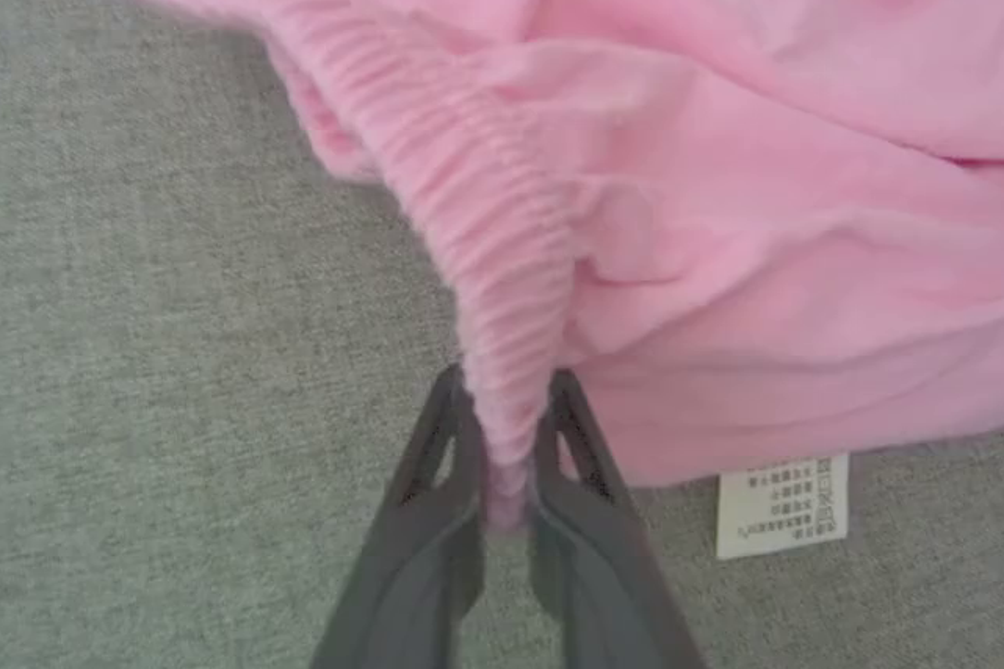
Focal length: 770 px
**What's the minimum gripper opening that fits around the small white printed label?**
15 millimeters

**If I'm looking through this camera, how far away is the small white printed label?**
142 millimeters

